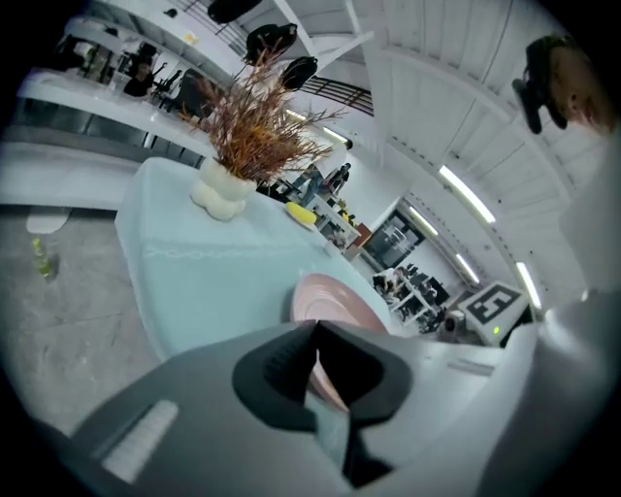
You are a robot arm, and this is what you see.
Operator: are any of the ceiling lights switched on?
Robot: Yes, several of the ceiling lights are on.
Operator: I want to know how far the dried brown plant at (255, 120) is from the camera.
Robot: around 0.4 ft
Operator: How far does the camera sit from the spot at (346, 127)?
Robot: around 12.0 ft
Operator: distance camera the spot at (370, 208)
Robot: around 13.4 ft
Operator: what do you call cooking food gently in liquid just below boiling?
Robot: Simmering
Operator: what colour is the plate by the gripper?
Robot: The plate is pink.
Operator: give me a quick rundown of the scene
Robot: A gripper is in the foreground, by a cloth-covered table with a plate, a yellow object and a vase of dried stems on it. Behind it is a large indoor workspace with a concrete floor, cluttered counters and shelves, and a high white ceiling. Part of a person's face shows at the upper right.
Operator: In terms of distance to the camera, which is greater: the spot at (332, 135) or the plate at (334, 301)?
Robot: the spot at (332, 135)
